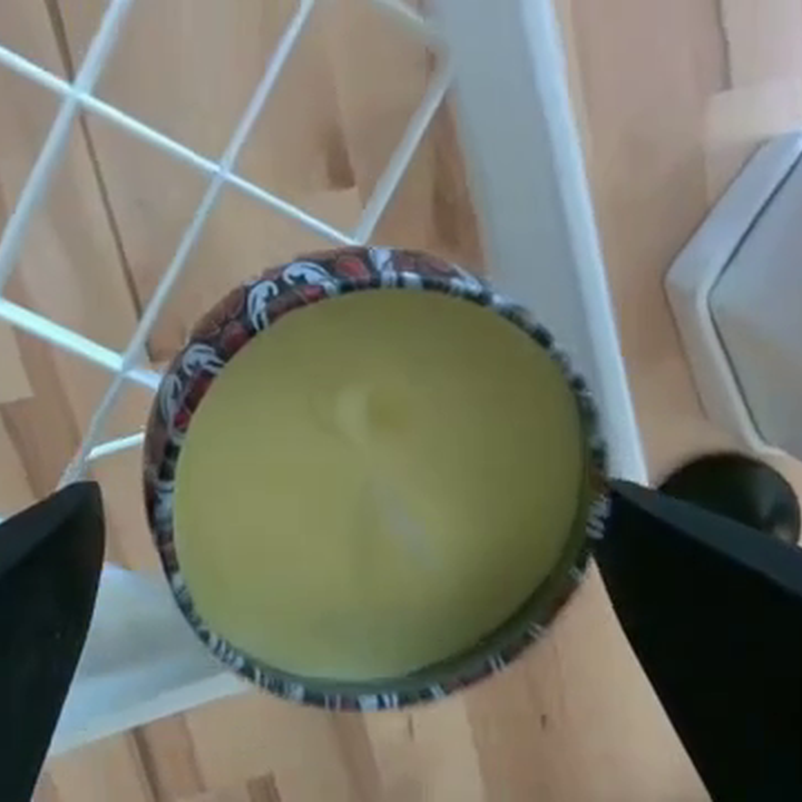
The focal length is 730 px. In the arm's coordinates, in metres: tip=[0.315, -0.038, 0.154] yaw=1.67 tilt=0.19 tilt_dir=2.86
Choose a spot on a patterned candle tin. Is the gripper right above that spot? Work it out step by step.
Patterned candle tin: at (373, 482)
Spot straight below the gripper: (368, 524)
Error right in the image ≈ 0.000 m
Error up in the image ≈ 0.008 m
Image right, in the arm's axes = (cos(yaw), sin(yaw)) = (cos(1.67), sin(1.67)) = (-0.099, 0.995)
Image up, in the arm's axes = (-sin(yaw), cos(yaw)) = (-0.995, -0.099)
Move = error right × image right + error up × image up = 0.000 × (-0.099, 0.995) + 0.008 × (-0.995, -0.099) = (-0.008, -0.001) m
Goal = tip + move = (0.315, -0.038) + (-0.008, -0.001) = (0.307, -0.039) m
Distance to move = √((-0.008)² + (-0.001)²) = 0.008 m
Lined up (within 0.02 m)? 0.008 < 0.02, so yes
